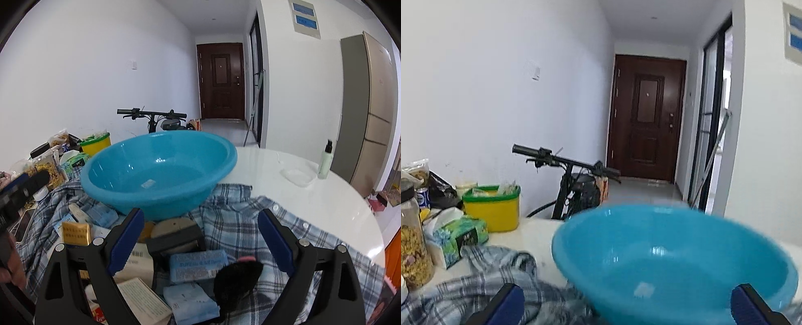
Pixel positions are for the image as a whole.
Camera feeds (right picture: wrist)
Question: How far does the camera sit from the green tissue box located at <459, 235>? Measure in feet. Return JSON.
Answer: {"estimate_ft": 1.3}

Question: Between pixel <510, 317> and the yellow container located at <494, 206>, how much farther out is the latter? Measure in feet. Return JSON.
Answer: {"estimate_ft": 1.4}

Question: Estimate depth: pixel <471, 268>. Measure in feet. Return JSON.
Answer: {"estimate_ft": 1.1}

